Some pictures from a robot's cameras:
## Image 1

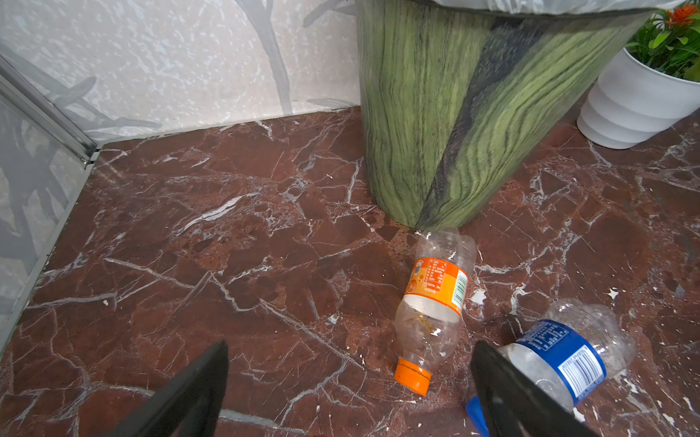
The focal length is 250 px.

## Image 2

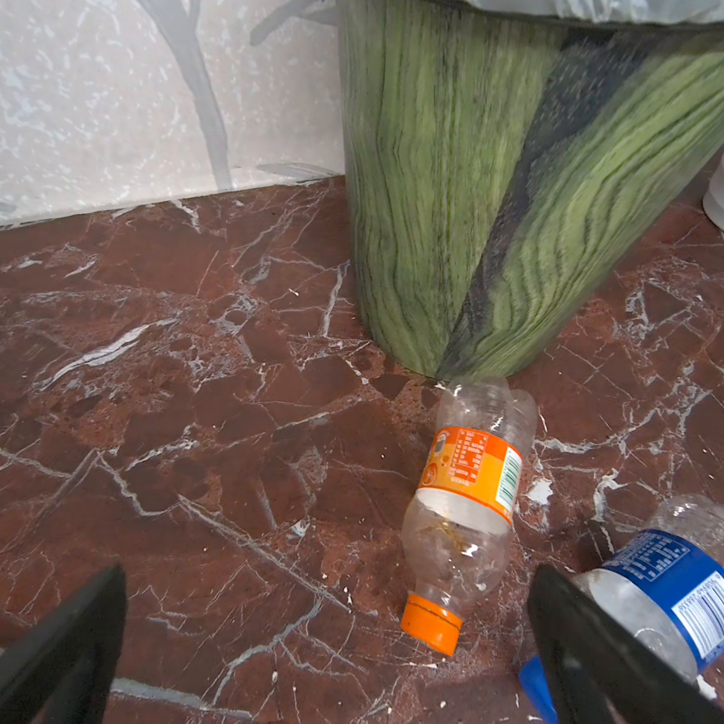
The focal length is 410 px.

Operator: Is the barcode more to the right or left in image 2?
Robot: right
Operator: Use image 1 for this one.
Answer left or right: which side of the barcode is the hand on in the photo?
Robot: left
